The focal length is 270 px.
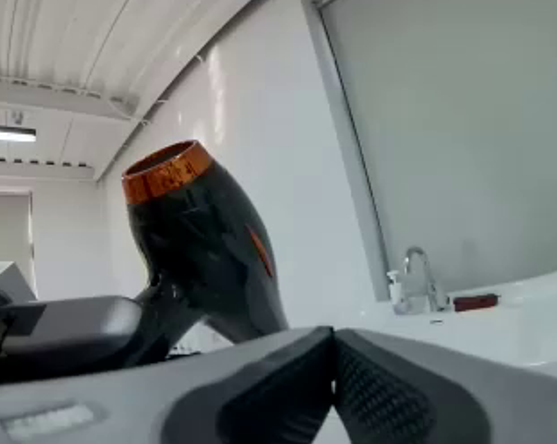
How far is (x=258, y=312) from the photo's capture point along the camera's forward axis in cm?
21.4

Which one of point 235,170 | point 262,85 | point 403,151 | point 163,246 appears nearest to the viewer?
point 163,246

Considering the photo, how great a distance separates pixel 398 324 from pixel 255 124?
1.325 metres

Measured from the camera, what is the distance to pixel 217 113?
1853 millimetres

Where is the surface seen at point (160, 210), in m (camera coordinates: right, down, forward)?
(-0.070, -0.006, 0.157)

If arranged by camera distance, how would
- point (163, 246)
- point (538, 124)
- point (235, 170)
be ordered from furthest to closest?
point (235, 170), point (538, 124), point (163, 246)

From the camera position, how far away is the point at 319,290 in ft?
4.363

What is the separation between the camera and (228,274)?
0.185 metres

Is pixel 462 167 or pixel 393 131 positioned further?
pixel 393 131

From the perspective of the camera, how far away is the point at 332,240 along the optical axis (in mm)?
1265

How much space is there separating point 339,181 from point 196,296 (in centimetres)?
111.6

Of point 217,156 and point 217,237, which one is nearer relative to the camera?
point 217,237

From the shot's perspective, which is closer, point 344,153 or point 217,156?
point 344,153

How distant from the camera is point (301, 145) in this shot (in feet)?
4.458

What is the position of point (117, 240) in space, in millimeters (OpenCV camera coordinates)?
(-2185, 275, 3516)

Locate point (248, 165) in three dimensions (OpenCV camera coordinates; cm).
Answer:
(-19.0, -34.2, 164.2)

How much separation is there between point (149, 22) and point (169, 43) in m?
0.265

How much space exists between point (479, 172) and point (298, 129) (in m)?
0.908

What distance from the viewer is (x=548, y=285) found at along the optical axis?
2.108 ft

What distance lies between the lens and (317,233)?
4.331 feet

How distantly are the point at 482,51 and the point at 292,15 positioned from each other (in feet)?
3.581

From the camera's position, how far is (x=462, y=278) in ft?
3.301

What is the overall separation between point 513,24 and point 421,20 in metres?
0.457
